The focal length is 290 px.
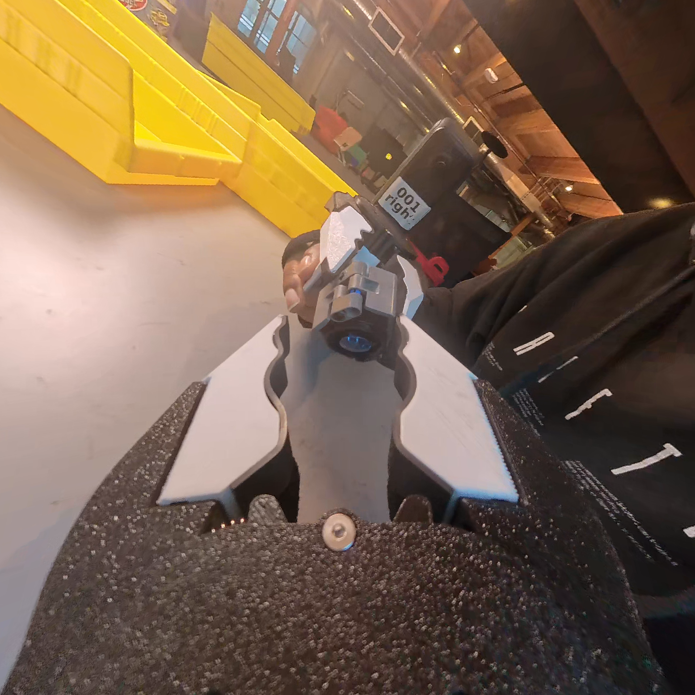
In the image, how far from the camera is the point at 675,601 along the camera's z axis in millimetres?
150

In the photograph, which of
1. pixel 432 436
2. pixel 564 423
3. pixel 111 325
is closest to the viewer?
pixel 432 436

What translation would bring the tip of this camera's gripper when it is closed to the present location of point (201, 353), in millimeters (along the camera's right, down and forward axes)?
(-105, 19, 57)

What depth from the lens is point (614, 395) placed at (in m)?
0.220

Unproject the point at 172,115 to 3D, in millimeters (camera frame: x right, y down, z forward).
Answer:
(-237, -314, 395)

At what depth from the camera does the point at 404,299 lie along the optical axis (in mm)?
170

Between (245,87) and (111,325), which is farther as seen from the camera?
(245,87)

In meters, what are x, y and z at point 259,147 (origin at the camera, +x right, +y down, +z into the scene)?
(-0.125, -0.285, 0.415)

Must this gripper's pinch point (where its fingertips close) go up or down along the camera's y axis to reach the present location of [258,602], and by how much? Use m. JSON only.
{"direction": "down", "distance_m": 0.053}

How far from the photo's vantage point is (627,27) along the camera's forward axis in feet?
8.354

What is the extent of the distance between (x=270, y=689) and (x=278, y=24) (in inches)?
242.29

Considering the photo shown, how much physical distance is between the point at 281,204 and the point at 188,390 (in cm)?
44.1

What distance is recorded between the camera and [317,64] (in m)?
4.328

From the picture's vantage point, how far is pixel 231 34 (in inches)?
28.80

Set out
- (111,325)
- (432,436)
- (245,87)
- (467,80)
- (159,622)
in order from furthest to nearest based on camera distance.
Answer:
(467,80) → (245,87) → (111,325) → (432,436) → (159,622)

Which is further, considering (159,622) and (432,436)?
(432,436)

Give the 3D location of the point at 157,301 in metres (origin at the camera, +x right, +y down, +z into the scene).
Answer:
(-0.141, -0.034, 0.215)

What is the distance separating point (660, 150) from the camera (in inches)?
120.47

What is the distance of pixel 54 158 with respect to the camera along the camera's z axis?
0.250 metres

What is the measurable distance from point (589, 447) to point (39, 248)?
39.5 centimetres

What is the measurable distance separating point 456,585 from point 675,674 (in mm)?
214

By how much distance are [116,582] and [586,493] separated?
25.1 centimetres

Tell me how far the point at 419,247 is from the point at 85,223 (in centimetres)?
126.5

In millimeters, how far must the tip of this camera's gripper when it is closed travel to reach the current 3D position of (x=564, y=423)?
206

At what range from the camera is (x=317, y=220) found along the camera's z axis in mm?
460

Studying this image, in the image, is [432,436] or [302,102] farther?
[302,102]

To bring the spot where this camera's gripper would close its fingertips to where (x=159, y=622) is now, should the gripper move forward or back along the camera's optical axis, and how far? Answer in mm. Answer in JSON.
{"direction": "back", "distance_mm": 111}
